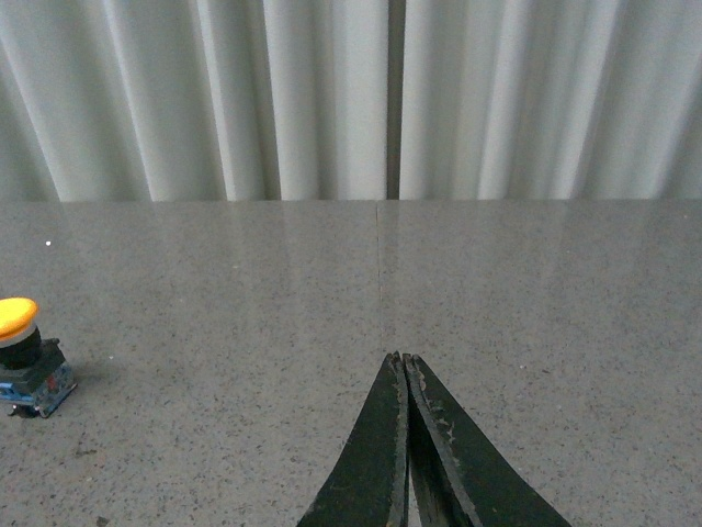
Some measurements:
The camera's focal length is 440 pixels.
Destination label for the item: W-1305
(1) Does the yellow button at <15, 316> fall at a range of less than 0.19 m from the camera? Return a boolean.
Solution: false
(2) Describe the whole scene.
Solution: A speckled grey surface stretches back to a pale, pleated curtain or panel. A small device with a rounded yellow top sits at the left edge, partly cut off by the frame. Dark, pointed gripper fingers reach in from the bottom.
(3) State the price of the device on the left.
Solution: Can't tell from the photo.
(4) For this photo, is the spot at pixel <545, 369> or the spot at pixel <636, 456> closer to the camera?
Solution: The closer one is the spot at pixel <636, 456>.
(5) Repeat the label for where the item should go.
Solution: The destination label is W-1305.
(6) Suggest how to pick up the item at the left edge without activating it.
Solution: Grip the base, not the top.
